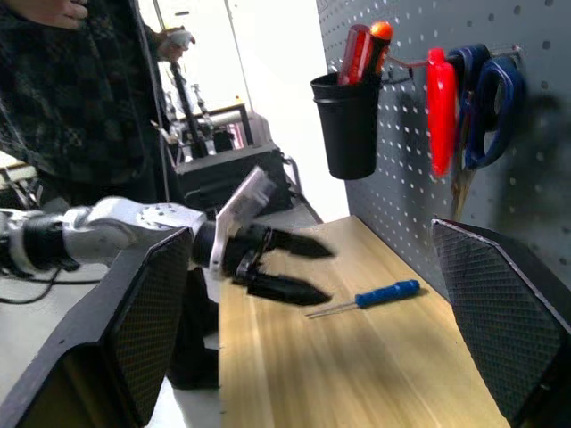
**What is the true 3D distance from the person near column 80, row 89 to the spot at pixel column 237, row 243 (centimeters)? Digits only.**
65.3

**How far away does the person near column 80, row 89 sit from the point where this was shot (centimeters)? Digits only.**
77.7

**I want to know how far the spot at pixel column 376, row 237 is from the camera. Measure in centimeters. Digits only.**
62.0

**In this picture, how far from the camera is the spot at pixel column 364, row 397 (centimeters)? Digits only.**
33.2

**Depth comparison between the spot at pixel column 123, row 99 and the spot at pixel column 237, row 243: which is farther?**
spot at pixel column 123, row 99

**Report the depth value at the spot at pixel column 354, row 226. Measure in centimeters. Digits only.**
67.7

